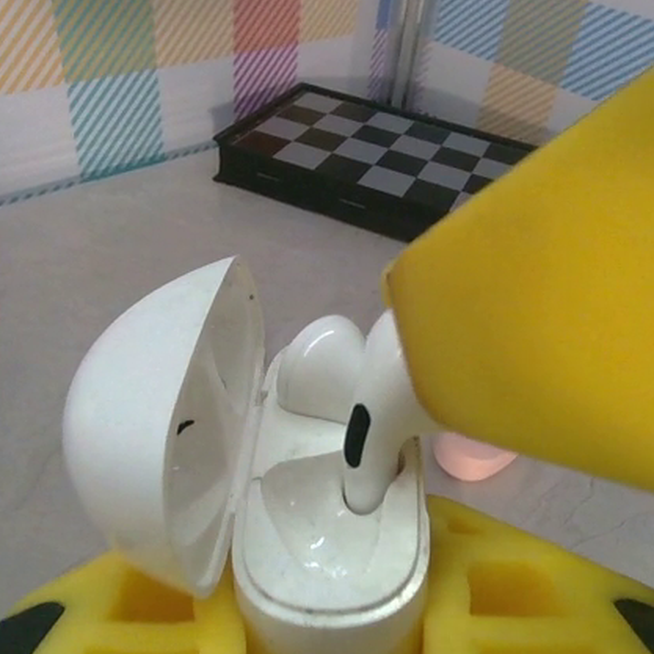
Someone wants to drag the black-and-white checkerboard at [414, 160] to the white charging case at [199, 454]. Do they drag it right or left in the picture?
Answer: left
What horizontal direction, left or right, takes the lid at [160, 414] to the black-and-white checkerboard at [414, 160] in this picture?
Answer: right
The black-and-white checkerboard at [414, 160] is where the white charging case at [199, 454] needs to go. Does it have to move closer to the camera or farther from the camera?
Answer: farther
